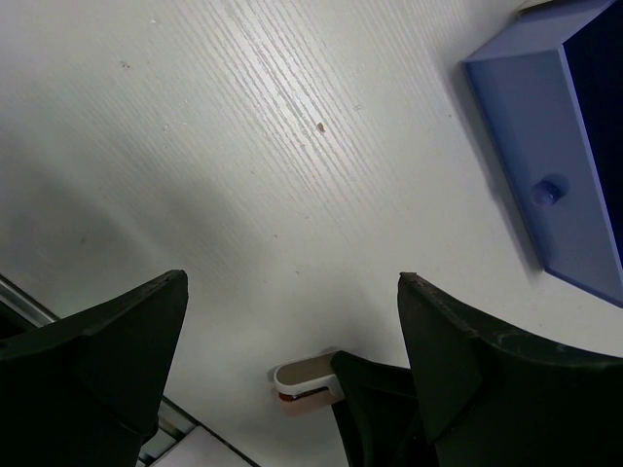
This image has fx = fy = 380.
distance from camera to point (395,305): 13 in
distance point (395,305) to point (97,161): 10 in
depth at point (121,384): 4 in
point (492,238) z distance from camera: 13 in
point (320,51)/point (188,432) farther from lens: Point (188,432)
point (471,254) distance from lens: 13 in
